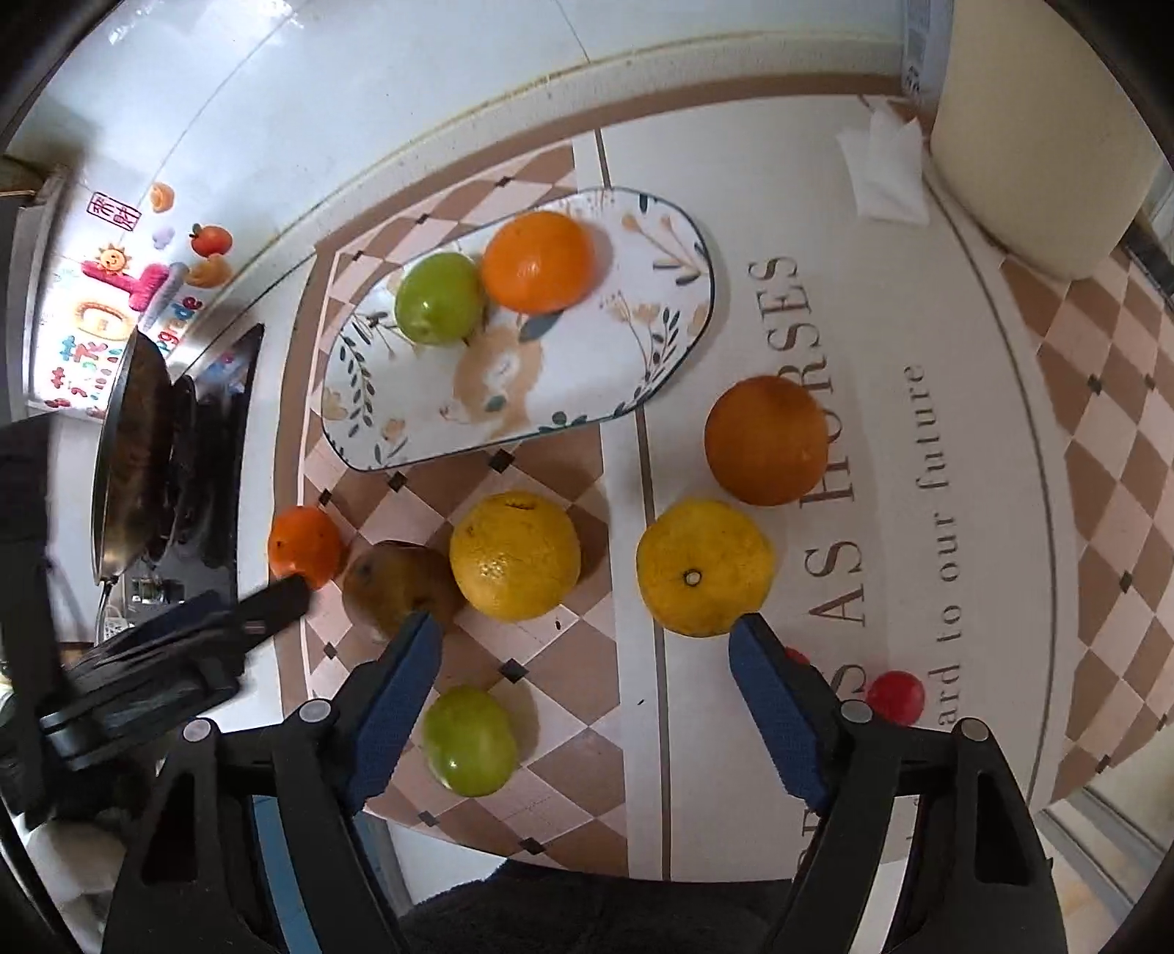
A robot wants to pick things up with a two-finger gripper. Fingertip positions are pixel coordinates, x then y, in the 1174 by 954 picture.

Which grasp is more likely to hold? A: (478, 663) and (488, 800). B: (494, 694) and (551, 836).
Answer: A

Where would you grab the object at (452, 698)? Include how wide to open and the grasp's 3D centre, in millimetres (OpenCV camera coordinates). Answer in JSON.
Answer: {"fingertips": [[448, 667], [504, 803]], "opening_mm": 86, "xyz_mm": [-60, 133, 222]}

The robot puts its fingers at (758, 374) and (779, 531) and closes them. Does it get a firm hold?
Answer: Yes

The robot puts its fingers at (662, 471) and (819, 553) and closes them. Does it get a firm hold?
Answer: No

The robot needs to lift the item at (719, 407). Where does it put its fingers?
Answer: [[683, 439], [845, 462]]

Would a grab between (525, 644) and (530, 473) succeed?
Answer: Yes

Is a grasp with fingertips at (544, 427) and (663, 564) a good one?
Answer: No

